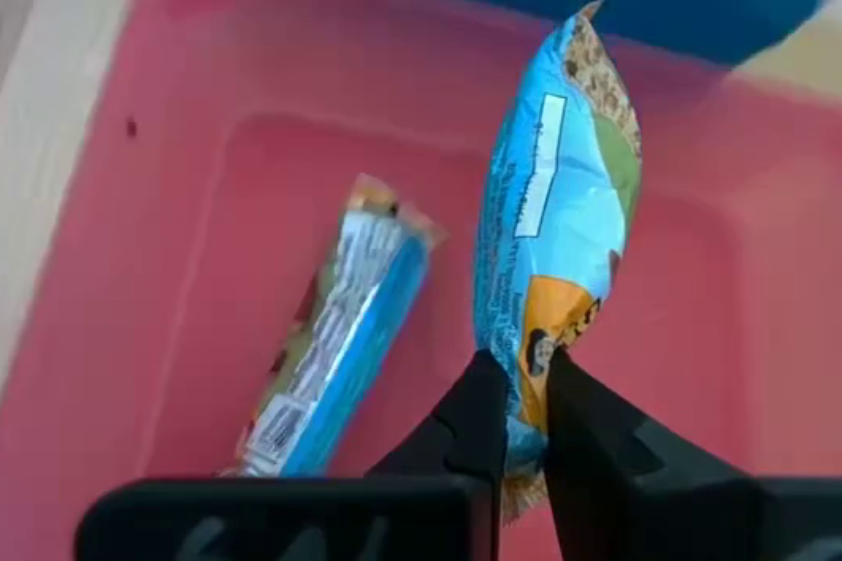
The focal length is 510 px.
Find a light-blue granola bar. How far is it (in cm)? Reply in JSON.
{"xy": [552, 233], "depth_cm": 9.8}
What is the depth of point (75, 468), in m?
0.142
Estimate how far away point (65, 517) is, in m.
0.139
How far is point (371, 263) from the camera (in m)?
0.163
